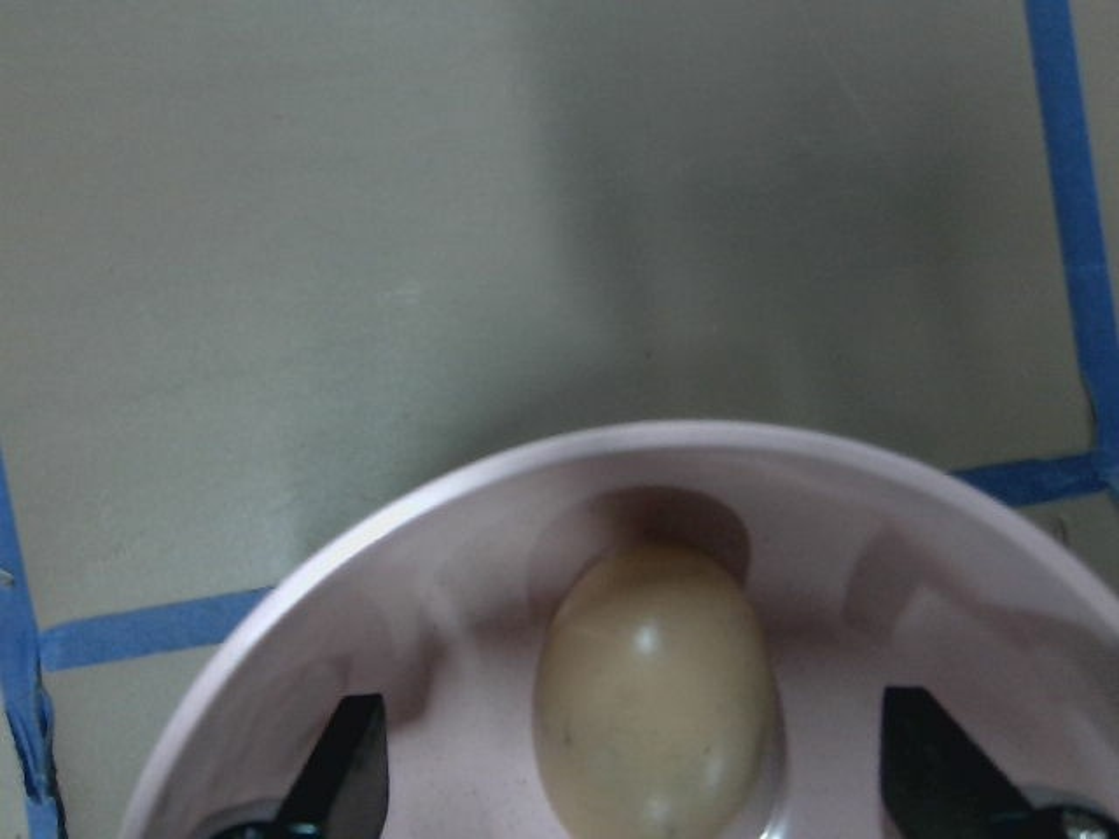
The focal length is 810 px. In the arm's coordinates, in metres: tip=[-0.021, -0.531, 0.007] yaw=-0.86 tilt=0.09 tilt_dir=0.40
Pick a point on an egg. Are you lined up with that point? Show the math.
Egg: pixel (654, 707)
Where the gripper would land: (626, 712)
Gap right in the picture ≈ 0.003 m
Gap up in the picture ≈ 0.011 m
Picture right, in the arm's axes = (cos(yaw), sin(yaw)) = (cos(-0.86), sin(-0.86)) = (0.652, -0.758)
Picture up, in the arm's axes = (-sin(yaw), cos(yaw)) = (0.758, 0.652)
Move = gap right × picture right + gap up × picture up = 0.003 × (0.652, -0.758) + 0.011 × (0.758, 0.652) = (0.010, 0.005) m
Goal = tip + move = (-0.021, -0.531) + (0.010, 0.005) = (-0.011, -0.526) m
Length of the move = √(0.010² + 0.005²) = 0.011 m
Lined up (within 0.02 m)? 0.011 < 0.02, so yes
